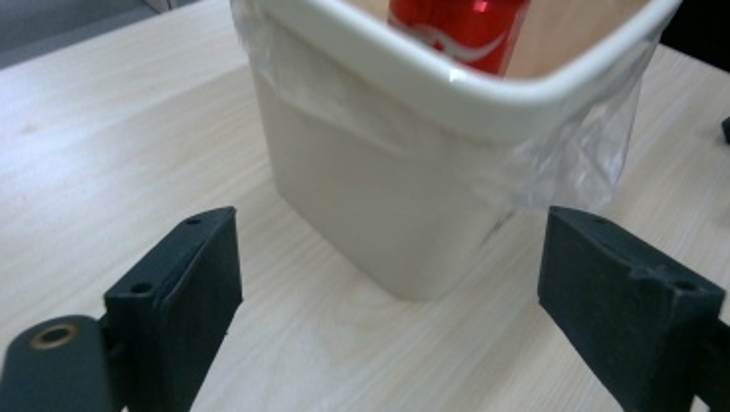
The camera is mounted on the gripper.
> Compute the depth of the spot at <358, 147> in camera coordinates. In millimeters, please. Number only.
179
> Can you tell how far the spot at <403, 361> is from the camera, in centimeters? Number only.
22.2
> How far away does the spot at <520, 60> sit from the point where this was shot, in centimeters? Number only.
26.4
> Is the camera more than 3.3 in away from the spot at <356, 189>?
yes
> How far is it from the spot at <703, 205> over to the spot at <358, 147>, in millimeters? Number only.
280
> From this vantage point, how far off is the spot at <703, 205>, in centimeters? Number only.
31.0
